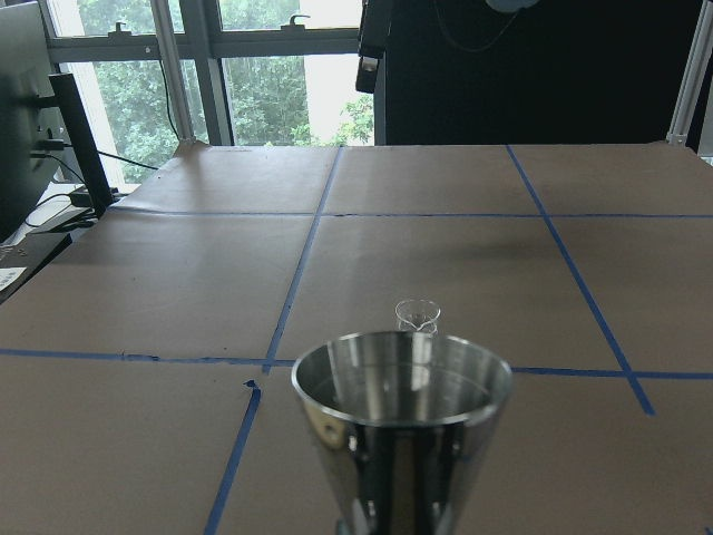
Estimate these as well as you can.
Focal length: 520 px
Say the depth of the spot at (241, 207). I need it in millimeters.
~975 mm

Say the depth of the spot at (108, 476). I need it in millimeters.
~469 mm

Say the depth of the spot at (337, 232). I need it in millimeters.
~877 mm

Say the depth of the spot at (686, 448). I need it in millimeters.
~473 mm

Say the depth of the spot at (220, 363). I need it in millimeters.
~597 mm

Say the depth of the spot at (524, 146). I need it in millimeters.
~1230 mm

